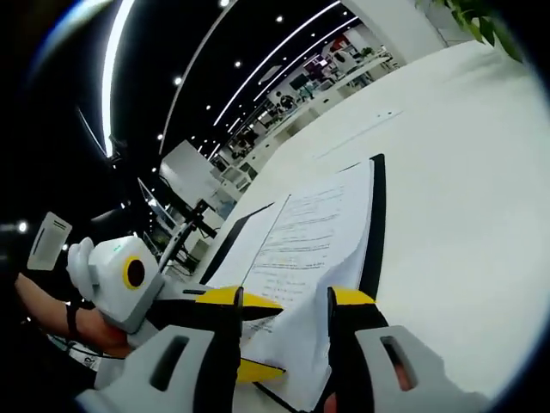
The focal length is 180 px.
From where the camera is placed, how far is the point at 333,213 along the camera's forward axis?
0.720 ft

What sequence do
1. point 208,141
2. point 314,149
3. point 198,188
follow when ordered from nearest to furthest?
point 314,149 → point 198,188 → point 208,141

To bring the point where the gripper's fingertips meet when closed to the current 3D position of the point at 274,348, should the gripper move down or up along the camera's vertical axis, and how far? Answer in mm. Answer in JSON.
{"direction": "down", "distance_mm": 65}

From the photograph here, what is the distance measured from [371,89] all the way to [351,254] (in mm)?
750

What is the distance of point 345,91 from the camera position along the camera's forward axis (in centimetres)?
211.3

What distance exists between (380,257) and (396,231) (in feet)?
0.098

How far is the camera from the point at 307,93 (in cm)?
471.5

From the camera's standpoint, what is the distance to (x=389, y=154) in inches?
8.69

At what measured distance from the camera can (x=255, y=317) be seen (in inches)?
6.50

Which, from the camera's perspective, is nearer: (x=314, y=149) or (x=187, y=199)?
(x=314, y=149)

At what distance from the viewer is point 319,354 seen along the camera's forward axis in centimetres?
10.2

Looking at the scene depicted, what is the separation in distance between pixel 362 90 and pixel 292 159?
1.715 feet

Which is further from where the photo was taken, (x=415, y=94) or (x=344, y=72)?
(x=344, y=72)

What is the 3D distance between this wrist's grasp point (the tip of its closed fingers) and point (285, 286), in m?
0.068

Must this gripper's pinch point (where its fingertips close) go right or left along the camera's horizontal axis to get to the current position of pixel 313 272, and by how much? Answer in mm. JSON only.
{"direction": "right", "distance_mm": 28}

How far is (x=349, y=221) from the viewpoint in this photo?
18.9 centimetres

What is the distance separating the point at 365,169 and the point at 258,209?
0.333 m

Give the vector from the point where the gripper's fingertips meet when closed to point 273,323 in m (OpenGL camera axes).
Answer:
(-0.012, -0.052, -0.032)

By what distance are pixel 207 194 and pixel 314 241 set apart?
178.79 inches

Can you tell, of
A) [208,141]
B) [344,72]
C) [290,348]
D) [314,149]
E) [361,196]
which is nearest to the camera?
[290,348]

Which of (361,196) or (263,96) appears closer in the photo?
(361,196)

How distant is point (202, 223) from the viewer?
2.447 feet

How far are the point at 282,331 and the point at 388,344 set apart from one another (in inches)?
4.75

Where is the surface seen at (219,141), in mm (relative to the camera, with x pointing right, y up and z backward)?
(-1966, 2198, -5254)

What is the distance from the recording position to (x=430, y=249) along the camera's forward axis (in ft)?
0.335

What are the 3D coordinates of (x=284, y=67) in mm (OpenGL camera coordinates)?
(85, 4902, -4820)

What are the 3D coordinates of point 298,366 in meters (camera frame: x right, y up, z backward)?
(0.013, -0.122, -0.103)
